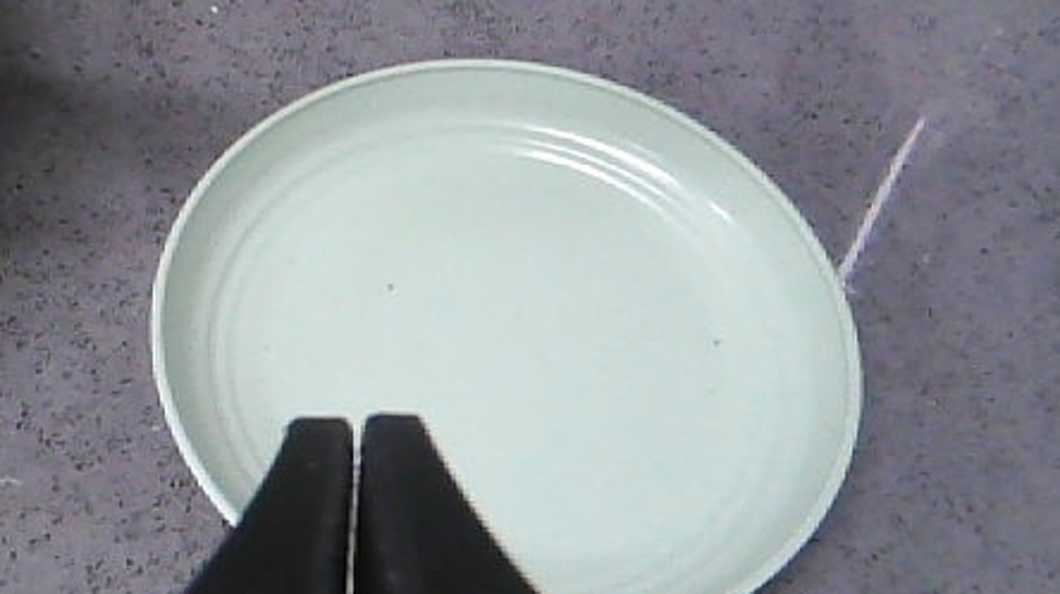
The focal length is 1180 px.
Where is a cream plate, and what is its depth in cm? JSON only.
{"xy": [516, 256], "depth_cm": 37.2}
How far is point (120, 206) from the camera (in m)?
0.393
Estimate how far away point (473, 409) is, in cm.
34.0
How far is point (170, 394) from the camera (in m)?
0.316
